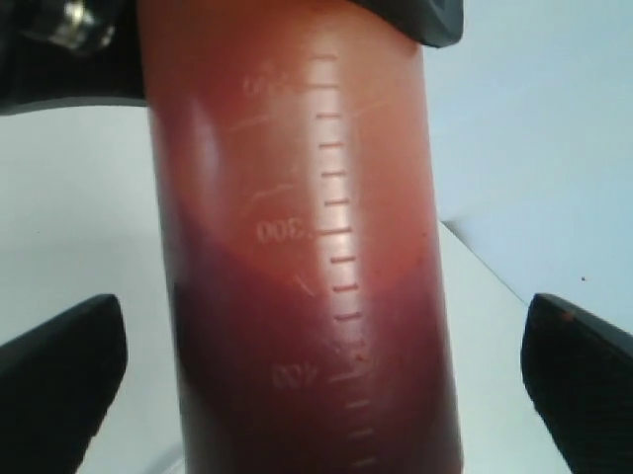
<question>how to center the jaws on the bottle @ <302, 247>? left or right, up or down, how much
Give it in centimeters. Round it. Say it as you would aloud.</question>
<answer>zero centimetres left, then four centimetres up</answer>
